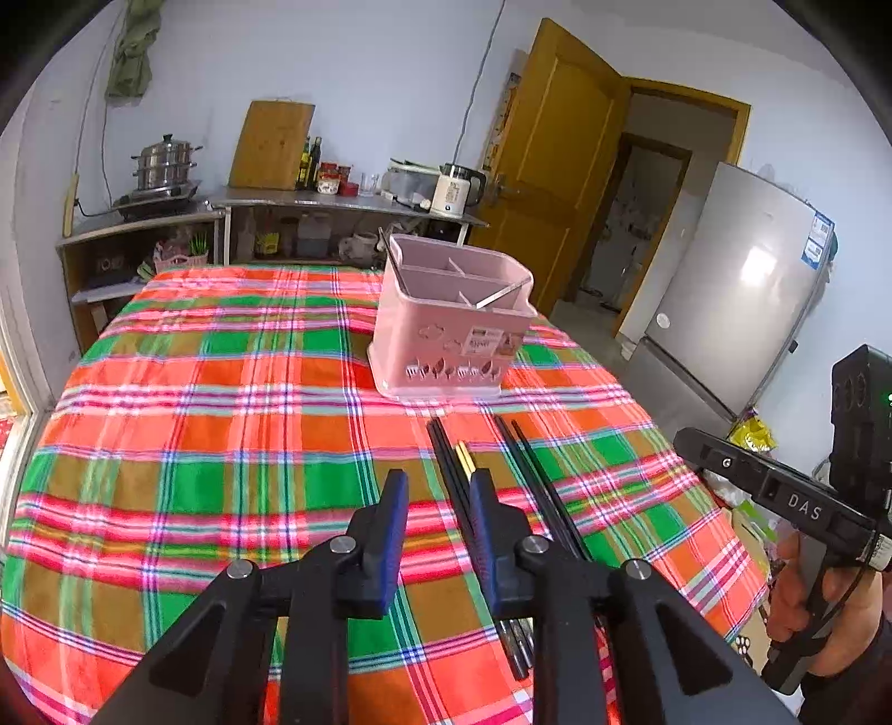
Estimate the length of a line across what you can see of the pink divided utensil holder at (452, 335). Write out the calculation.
Real span ≈ 18.0 cm
Opposite edges: (440, 403), (469, 246)
Span in pixels = √((469 − 440)² + (403 − 246)²) = 160 px
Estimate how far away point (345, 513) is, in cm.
23.0
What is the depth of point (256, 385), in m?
0.30
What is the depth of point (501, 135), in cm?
130.0
